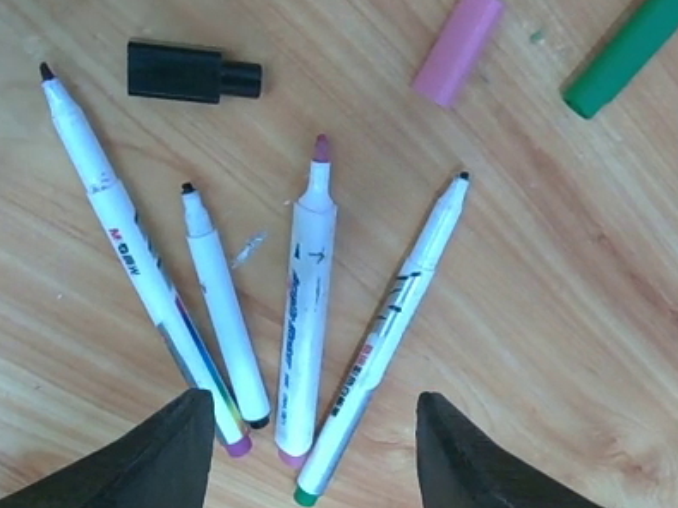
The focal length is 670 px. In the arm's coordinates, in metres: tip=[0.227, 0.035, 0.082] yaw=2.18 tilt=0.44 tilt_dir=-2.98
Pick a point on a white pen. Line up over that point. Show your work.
White pen: at (409, 285)
Where the gripper would land: (276, 285)
Gap right in the image ≈ 0.041 m
Gap up in the image ≈ 0.001 m
Image right, in the arm's axes = (cos(yaw), sin(yaw)) = (cos(2.18), sin(2.18)) = (-0.572, 0.820)
Image up, in the arm's axes = (-sin(yaw), cos(yaw)) = (-0.820, -0.572)
Move = gap right × image right + gap up × image up = 0.041 × (-0.572, 0.820) + 0.001 × (-0.820, -0.572) = (-0.024, 0.033) m
Target = tip + move = (0.227, 0.035) + (-0.024, 0.033) = (0.203, 0.068) m
Distance to move = √((-0.024)² + 0.033²) = 0.041 m
Lined up before moving (within 0.02 m)? 0.041 ≥ 0.02, so no
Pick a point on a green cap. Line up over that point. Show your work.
Green cap: at (653, 23)
Where the gripper would land: (276, 285)
Gap right in the image ≈ 0.107 m
Gap up in the image ≈ 0.077 m
Image right, in the arm's axes = (cos(yaw), sin(yaw)) = (cos(2.18), sin(2.18)) = (-0.572, 0.820)
Image up, in the arm's axes = (-sin(yaw), cos(yaw)) = (-0.820, -0.572)
Move = gap right × image right + gap up × image up = 0.107 × (-0.572, 0.820) + 0.077 × (-0.820, -0.572) = (-0.124, 0.044) m
Target = tip + move = (0.227, 0.035) + (-0.124, 0.044) = (0.103, 0.079) m
Distance to move = √((-0.124)² + 0.044²) = 0.132 m
Lined up before moving (within 0.02 m)? 0.132 ≥ 0.02, so no
